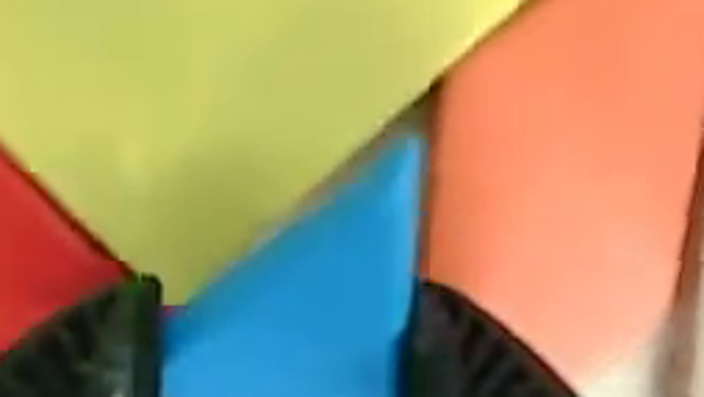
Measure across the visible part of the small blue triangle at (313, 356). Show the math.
True span: about 2.2 cm
Edges: (166, 346), (401, 363)
Apparent span = sqrt((401 - 166)^2 + (363 - 346)^2) = 236 px
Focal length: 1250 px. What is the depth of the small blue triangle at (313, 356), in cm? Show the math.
Depth = focal length * true span / apparent span = 1250 * 2.2 / 236 = 11.7 cm
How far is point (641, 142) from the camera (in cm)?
12.1
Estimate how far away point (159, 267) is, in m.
0.126
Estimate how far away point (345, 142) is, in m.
0.121
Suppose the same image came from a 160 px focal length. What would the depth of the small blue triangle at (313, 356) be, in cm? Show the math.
Depth = focal length * true span / apparent span = 160 * 2.2 / 236 = 1.5 cm
